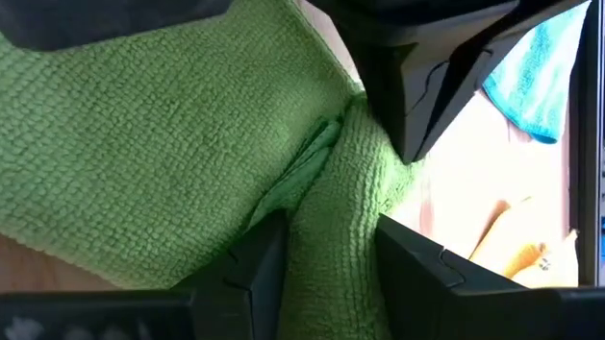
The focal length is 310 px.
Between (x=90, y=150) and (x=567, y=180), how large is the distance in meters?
0.387

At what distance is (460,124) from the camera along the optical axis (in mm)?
187

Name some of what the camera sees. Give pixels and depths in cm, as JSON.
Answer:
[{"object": "green towel", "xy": [189, 142], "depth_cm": 8.7}]

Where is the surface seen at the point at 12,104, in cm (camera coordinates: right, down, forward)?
(-6.1, -1.4, 6.6)

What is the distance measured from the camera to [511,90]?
0.209 m

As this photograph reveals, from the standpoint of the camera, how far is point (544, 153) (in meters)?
0.266

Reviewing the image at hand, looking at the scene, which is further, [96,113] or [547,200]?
[547,200]

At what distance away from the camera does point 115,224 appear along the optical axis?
7.8cm

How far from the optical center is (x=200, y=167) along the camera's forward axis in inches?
3.51

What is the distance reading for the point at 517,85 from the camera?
211mm

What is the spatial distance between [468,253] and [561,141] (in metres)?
0.177

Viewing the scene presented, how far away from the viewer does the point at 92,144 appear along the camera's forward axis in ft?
0.244

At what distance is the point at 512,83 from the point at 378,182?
0.169 m

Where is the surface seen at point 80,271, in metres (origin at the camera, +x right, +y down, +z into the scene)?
(-0.058, 0.026, 0.081)

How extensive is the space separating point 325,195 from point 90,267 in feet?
0.218

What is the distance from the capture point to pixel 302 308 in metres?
0.092

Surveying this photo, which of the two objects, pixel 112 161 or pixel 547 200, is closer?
pixel 112 161

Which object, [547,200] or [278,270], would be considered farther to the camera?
[547,200]
